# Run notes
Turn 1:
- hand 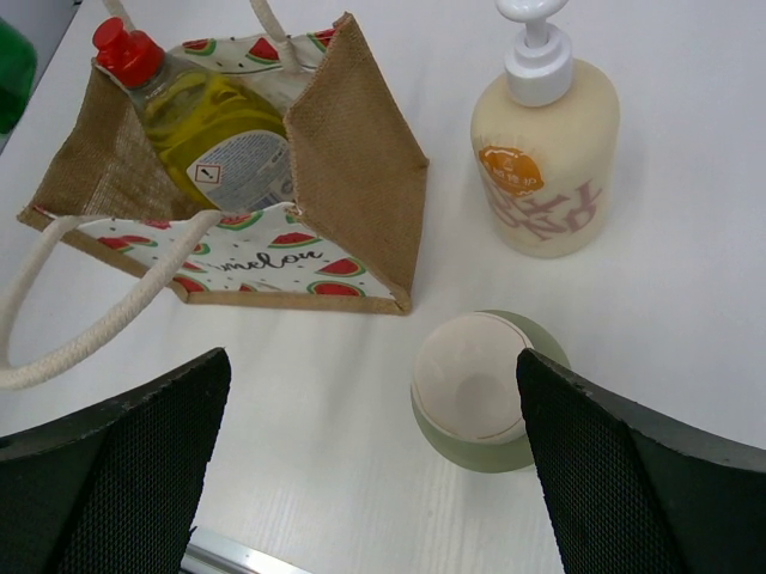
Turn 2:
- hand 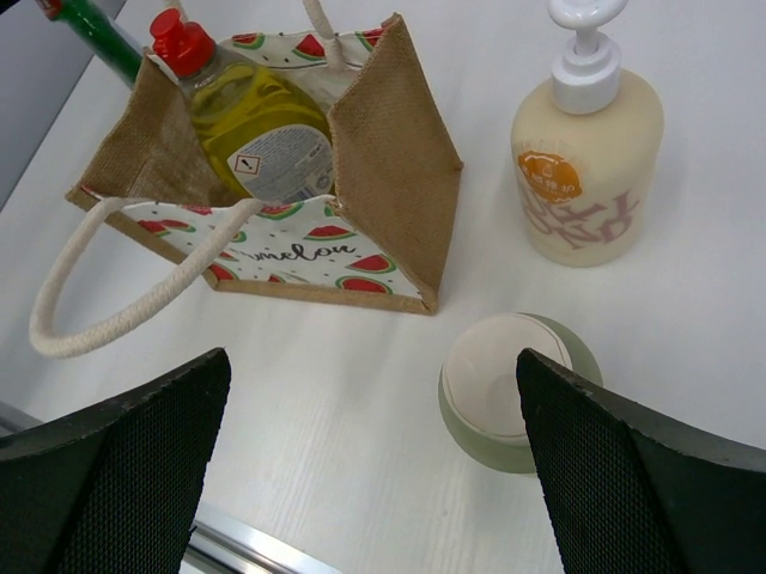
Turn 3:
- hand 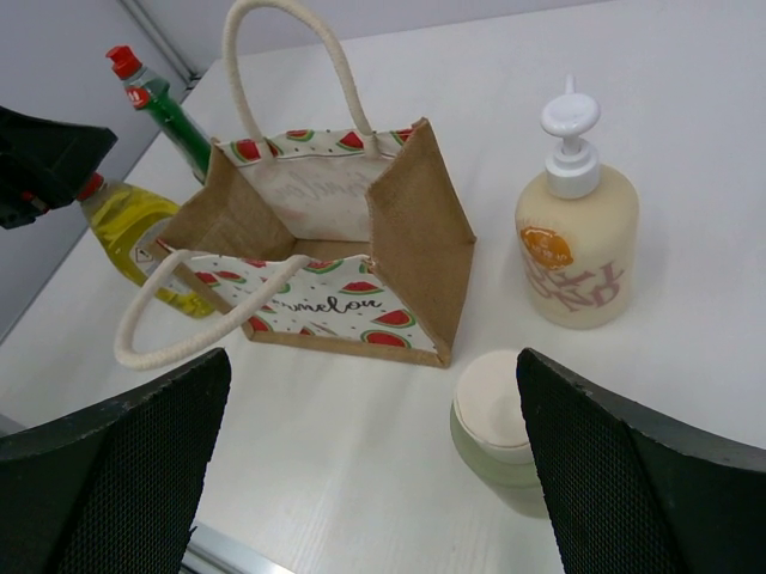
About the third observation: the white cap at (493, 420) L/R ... right
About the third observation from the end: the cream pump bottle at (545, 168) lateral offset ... 85 mm right
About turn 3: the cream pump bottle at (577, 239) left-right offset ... 123 mm right
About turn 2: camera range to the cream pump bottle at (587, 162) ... 230 mm
